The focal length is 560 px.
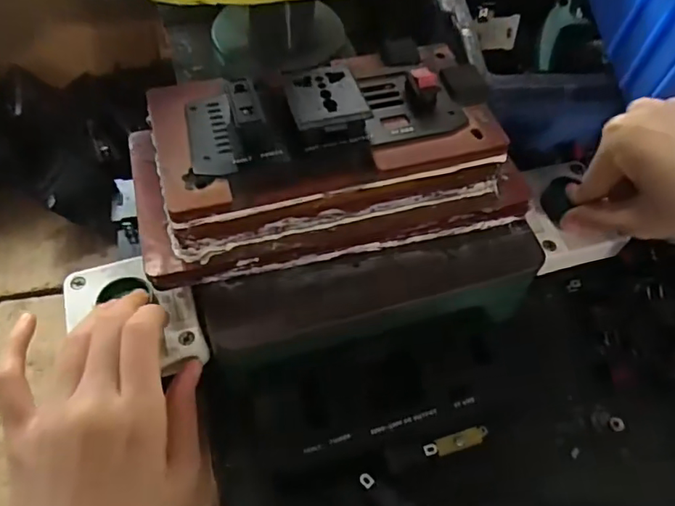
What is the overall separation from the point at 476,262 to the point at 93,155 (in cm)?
25.9

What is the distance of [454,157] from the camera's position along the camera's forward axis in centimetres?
28.9

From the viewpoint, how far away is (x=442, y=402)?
0.307m

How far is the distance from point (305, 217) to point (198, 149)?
0.208 ft

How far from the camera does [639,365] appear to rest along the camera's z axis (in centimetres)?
34.7

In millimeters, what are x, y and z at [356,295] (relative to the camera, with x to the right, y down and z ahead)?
(10, 23, 298)

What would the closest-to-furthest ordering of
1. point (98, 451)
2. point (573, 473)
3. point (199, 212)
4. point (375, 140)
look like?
point (98, 451)
point (199, 212)
point (375, 140)
point (573, 473)

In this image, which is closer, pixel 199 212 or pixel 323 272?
pixel 199 212

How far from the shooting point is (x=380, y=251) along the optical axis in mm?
316

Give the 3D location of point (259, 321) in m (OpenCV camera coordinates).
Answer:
(-0.041, 0.036, 0.290)

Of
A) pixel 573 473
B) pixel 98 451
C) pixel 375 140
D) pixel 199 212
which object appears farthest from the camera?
pixel 573 473

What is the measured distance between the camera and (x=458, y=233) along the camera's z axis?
321 mm

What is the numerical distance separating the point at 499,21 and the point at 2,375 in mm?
400

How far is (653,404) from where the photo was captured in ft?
1.097

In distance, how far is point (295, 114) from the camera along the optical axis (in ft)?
0.912

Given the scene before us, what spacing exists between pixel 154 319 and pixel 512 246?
0.661 feet

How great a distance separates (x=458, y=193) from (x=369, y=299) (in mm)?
78

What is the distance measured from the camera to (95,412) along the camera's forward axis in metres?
0.226

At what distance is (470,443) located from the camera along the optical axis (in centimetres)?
30.5

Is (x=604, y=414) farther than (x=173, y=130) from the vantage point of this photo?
Yes

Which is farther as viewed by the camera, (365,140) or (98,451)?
(365,140)

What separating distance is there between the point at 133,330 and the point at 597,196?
0.255m

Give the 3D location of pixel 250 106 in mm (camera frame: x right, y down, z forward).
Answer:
(-43, -73, 276)
